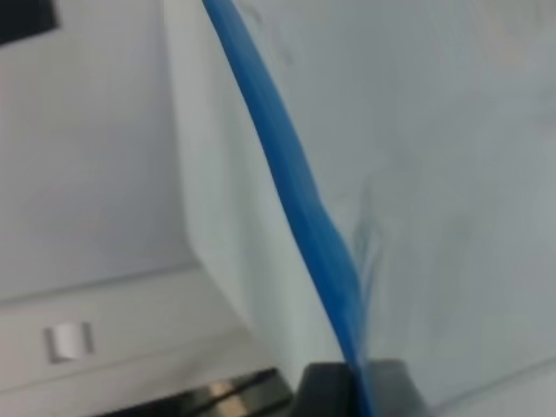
Relative to the camera, is the spot at pixel (5, 249) farther off than the spot at pixel (33, 381)?
Nope

between the spot at pixel (54, 365) and the spot at pixel (535, 308) which is further from camera
The spot at pixel (54, 365) is deeper.

Is the spot at pixel (392, 399) farther from the camera than the spot at pixel (110, 387), or is it the other way around?
The spot at pixel (110, 387) is the farther one.

Tell me how far it is between the spot at pixel (54, 365) and the spot at pixel (67, 318). Answer in metres.
It comes to 0.09 m.

What is the depth value of the spot at pixel (67, 318) in metres?
The camera is 1.29 m from the spot at pixel (67, 318).

If I drew a straight line from the spot at pixel (535, 308) to the spot at pixel (110, 387), how long would it be in metres?
About 1.18 m, straight-line.

